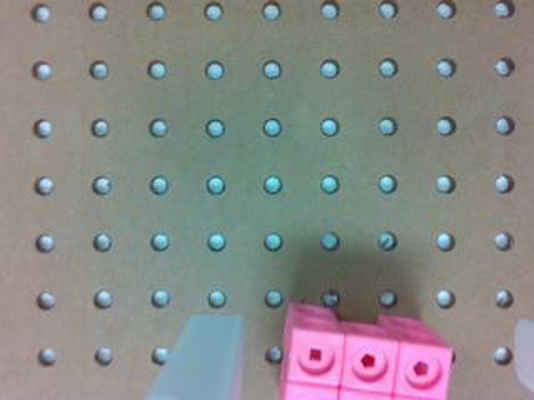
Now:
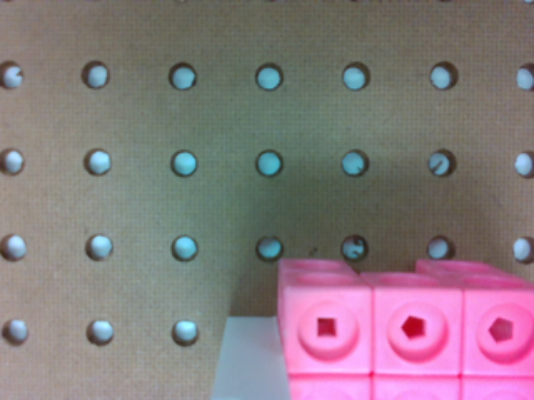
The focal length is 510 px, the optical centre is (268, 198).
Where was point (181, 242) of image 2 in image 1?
[214, 294]
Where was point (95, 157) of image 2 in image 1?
[158, 238]
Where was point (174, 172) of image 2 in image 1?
[210, 248]
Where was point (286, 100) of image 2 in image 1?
[284, 200]
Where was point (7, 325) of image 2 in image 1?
[97, 352]
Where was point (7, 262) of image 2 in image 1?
[99, 309]
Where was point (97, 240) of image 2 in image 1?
[159, 293]
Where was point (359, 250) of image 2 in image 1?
[334, 299]
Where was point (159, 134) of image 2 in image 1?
[200, 223]
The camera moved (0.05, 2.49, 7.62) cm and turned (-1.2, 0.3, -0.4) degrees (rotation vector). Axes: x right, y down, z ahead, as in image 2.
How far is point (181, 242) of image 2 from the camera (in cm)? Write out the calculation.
Same point in image 1: (214, 294)
Lens distortion: small
With the camera's turn undone = (214, 294) rotated by (1.2, -0.3, 0.4) degrees = (211, 283)
Disparity in y = 283 - 242 = 41 px
Pixels from centre = 283 - 198 = 85 px
Depth = (focal length * move down - pixels from centre * move ahead) / disparity = (510 * 2.49 - 85 * 7.62) / 41 = (1269.9 - 647.7) / 41 = 622.2 / 41 = 15.2 cm
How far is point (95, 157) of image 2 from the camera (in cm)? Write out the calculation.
Same point in image 1: (158, 238)
Lens distortion: small
With the camera's turn undone = (158, 238) rotated by (1.2, -0.3, 0.4) degrees = (155, 227)
Disparity in y = 227 - 157 = 70 px
Pixels from centre = 227 - 198 = 29 px
Depth = (focal length * move down - pixels from centre * move ahead) / disparity = (510 * 2.49 - 29 * 7.62) / 70 = (1269.9 - 220.98) / 70 = 1048.92 / 70 = 15.0 cm
